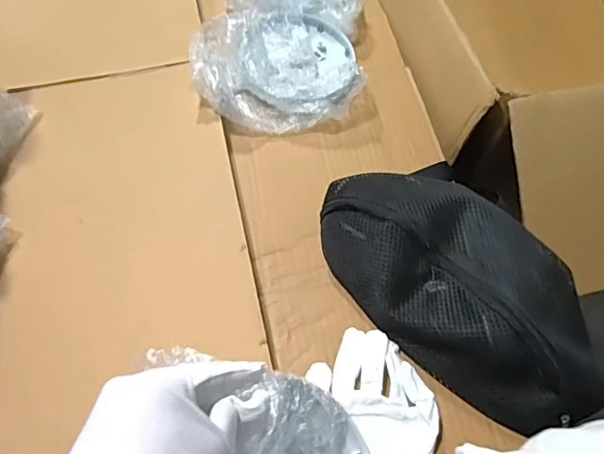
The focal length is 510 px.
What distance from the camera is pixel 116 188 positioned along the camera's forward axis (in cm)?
49.7

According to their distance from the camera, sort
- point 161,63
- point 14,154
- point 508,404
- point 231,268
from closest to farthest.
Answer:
point 508,404 < point 231,268 < point 14,154 < point 161,63

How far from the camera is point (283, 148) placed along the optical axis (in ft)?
1.798

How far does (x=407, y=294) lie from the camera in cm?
41.7

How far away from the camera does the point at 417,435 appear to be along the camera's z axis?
38.5cm

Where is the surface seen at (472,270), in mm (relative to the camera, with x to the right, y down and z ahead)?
(137, 35, 406)

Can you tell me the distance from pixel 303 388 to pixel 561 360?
0.188 metres

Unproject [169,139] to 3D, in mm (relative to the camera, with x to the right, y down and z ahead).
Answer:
(-133, -88, 522)

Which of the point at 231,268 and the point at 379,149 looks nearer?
the point at 231,268

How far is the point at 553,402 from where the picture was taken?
37.3cm

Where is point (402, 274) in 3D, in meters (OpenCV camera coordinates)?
(0.084, 0.039, 0.420)

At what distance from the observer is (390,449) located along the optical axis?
1.261ft

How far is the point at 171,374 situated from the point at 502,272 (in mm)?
256

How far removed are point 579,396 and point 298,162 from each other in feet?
1.085

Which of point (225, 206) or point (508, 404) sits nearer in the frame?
point (508, 404)

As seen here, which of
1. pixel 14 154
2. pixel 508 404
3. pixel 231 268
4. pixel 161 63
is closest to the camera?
pixel 508 404

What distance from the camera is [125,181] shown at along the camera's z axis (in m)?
0.500

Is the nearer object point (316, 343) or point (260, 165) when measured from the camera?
point (316, 343)

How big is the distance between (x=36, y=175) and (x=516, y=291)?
43.9 cm

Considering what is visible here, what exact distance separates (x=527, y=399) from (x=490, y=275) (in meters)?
0.099

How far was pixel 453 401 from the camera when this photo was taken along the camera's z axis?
40.8cm

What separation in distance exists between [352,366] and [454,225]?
14.6 centimetres

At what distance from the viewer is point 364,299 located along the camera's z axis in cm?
43.9
